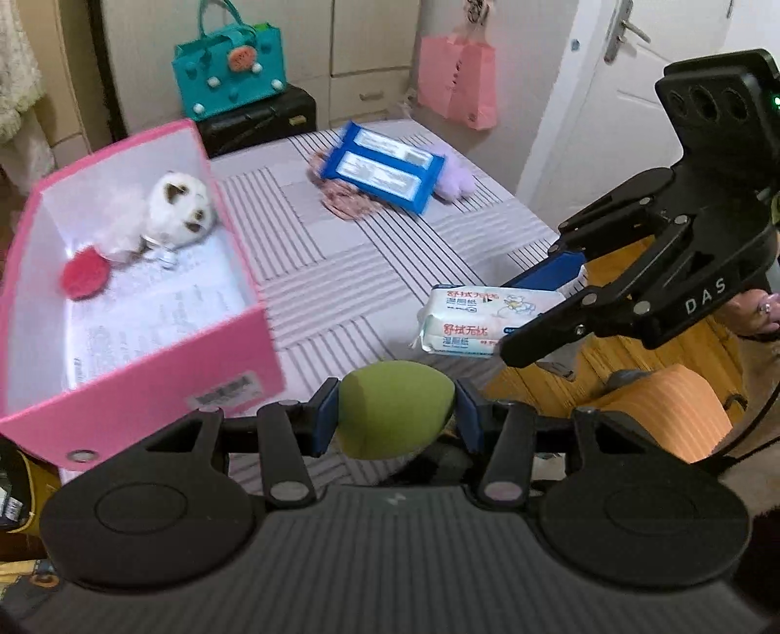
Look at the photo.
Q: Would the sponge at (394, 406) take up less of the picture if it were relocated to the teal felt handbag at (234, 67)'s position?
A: yes
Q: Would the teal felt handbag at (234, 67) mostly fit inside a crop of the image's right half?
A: no
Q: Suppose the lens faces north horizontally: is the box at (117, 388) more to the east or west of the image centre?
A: west
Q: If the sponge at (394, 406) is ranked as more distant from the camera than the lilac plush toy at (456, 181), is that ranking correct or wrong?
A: wrong
